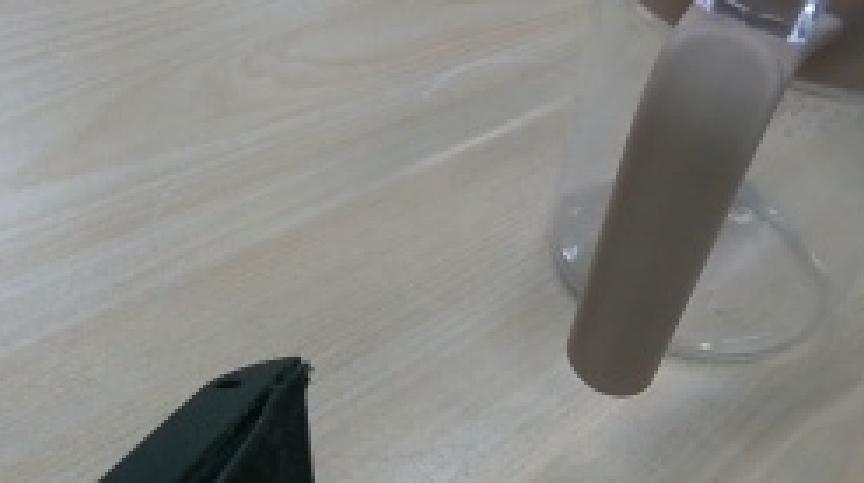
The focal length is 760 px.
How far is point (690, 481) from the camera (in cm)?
16.3
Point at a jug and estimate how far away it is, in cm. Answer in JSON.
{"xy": [820, 36], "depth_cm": 11.2}
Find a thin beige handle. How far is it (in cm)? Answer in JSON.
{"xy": [722, 68], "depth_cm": 10.3}
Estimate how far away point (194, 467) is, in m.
0.07
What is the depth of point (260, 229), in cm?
19.3
